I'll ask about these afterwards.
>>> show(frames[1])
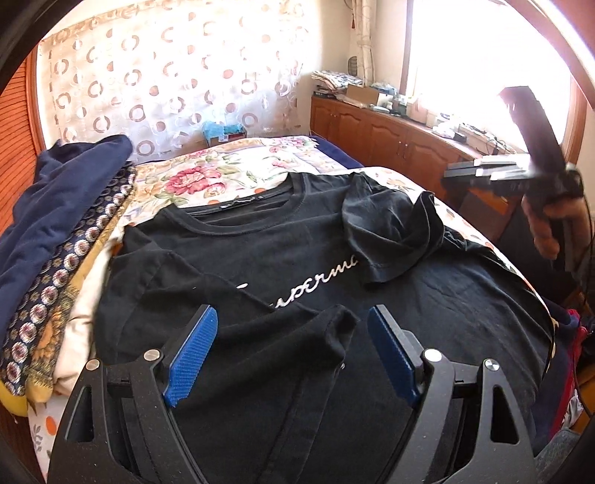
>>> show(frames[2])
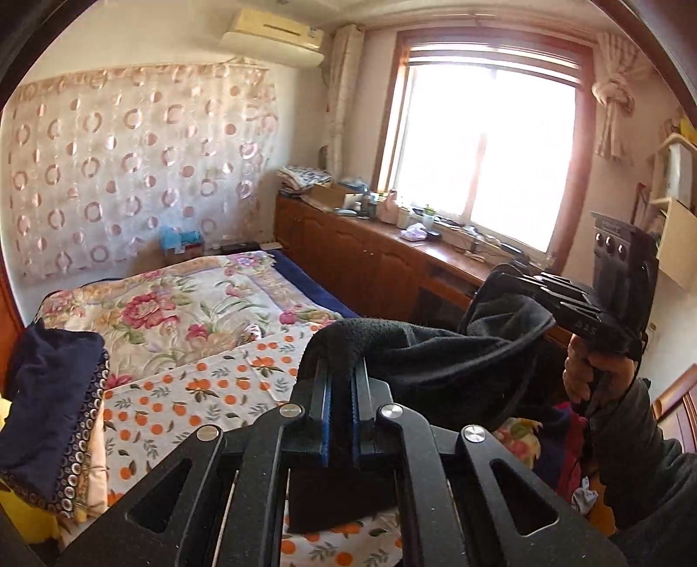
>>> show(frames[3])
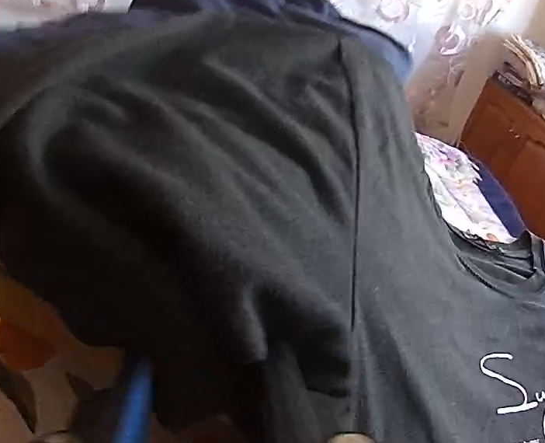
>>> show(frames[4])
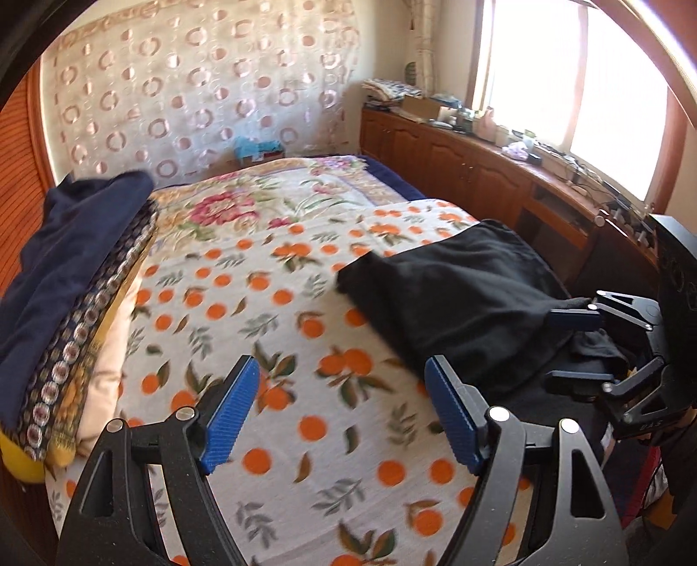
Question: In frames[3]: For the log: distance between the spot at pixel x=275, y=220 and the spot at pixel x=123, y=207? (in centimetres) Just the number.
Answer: 4.4

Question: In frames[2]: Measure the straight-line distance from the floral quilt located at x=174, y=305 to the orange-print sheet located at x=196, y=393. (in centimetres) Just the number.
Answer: 73.1

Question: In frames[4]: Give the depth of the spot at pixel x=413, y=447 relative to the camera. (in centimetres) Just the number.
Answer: 16.6

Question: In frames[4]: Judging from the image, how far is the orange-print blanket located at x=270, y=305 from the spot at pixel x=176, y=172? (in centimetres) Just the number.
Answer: 178.6

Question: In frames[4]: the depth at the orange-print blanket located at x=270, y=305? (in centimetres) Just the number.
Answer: 25.0

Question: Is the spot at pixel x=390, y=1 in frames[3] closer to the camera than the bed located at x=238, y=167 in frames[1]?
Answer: No.

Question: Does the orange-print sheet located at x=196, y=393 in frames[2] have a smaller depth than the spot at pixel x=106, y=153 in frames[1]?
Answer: No.

